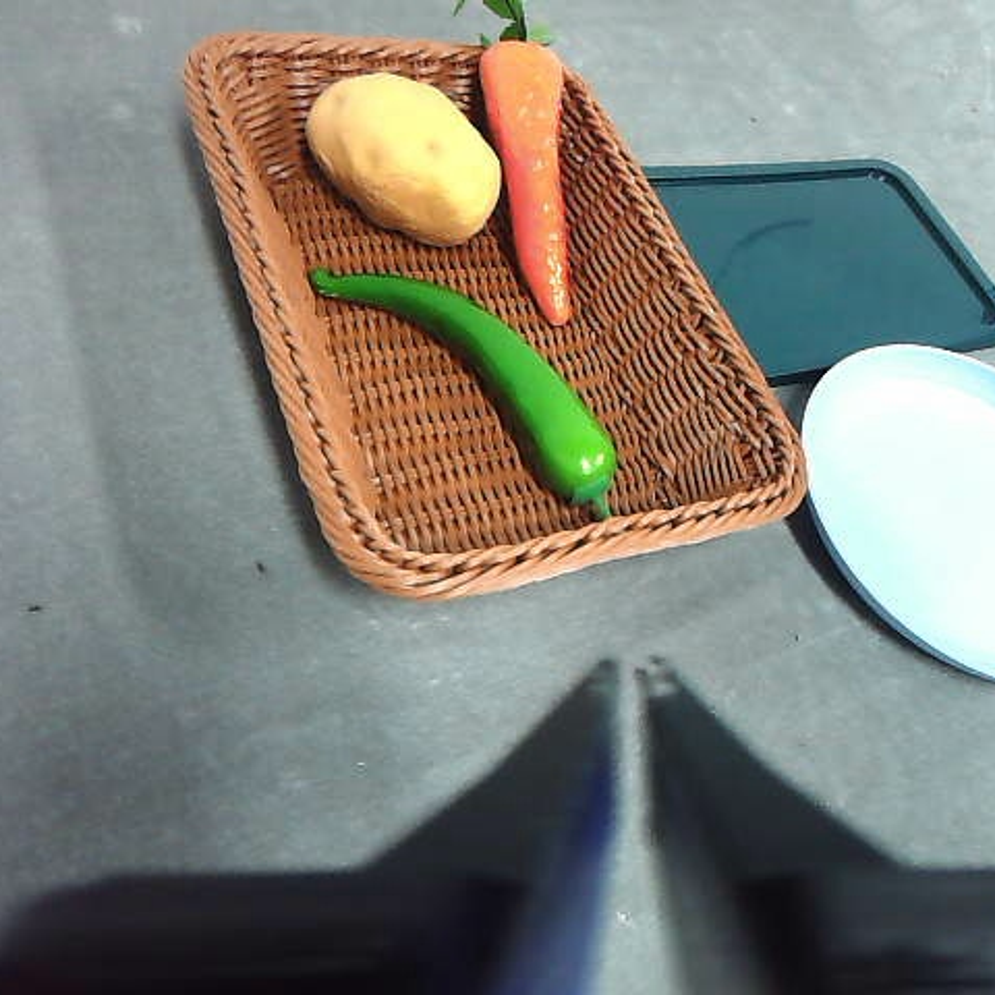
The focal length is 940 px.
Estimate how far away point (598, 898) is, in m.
0.110
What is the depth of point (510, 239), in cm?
48.0
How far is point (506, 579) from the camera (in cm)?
31.6
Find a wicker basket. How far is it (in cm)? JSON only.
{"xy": [349, 500], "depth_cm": 31.1}
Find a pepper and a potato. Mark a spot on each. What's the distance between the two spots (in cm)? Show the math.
Pepper: pixel (488, 372), depth ≈ 40.0 cm
Potato: pixel (403, 156), depth ≈ 41.3 cm
Difference in the image plane ≈ 10.3 cm
Depth difference = 41.3 − 40.0 = 1.3 cm
Straight-line distance = √(difference in the image plane² + depth difference²) = √(10.3² + 1.3²) = 10.4 cm
